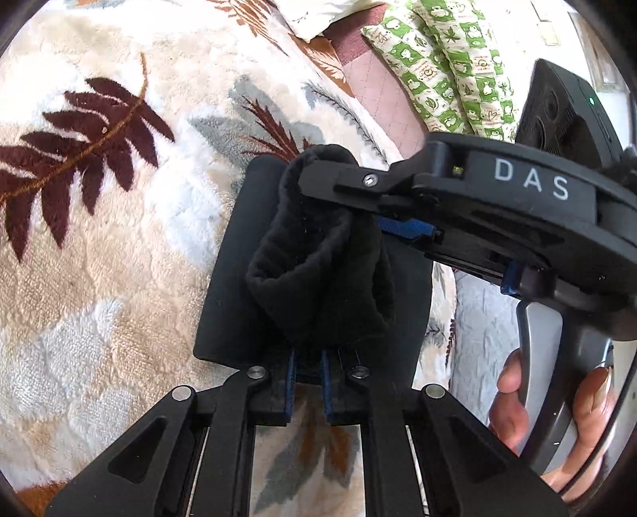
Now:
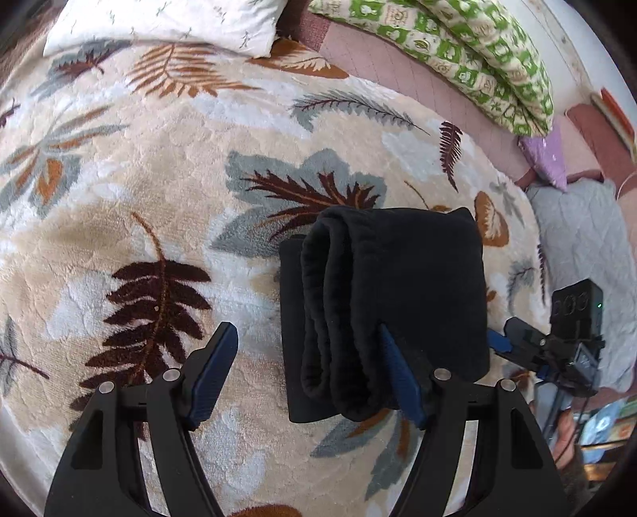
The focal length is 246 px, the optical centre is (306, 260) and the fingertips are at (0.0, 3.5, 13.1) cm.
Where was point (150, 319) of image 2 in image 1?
[88, 138]
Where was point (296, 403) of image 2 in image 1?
[203, 327]
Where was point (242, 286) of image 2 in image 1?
[200, 168]
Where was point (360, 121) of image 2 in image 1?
[350, 130]
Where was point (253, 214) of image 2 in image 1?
[238, 125]
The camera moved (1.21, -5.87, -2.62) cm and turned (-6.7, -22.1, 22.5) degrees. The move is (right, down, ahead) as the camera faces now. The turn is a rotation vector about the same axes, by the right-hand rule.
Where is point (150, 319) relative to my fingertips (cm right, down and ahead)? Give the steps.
Same point in image 1: (88, 138)
Lens distortion: too large to triangulate
Depth by eye ≈ 11.4 cm
Right of the camera ≈ -8.7 cm
Down from the camera ≈ 3.3 cm
From the fingertips = (right, down, depth) − fingertips = (-8.7, 3.3, 11.4) − (0.0, 3.5, 13.1) = (-8.7, -0.2, -1.7) cm
Would the fingertips close on that exact spot? no
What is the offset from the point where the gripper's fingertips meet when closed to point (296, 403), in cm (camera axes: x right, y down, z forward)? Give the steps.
Same point in image 1: (203, 327)
Lens distortion: too large to triangulate
Depth by eye ≈ 12.2 cm
Right of the camera ≈ -0.5 cm
Down from the camera ≈ 8.0 cm
From the fingertips = (right, down, depth) − fingertips = (-0.5, 8.0, 12.2) − (0.0, 3.5, 13.1) = (-0.5, 4.5, -0.9) cm
Would the fingertips close on that exact spot? no
